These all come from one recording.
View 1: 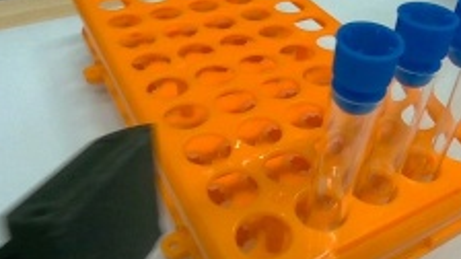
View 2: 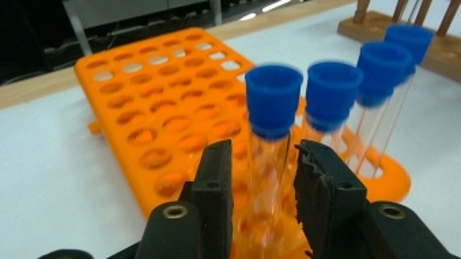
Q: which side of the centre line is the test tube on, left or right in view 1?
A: Right
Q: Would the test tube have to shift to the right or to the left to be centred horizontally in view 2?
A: Left
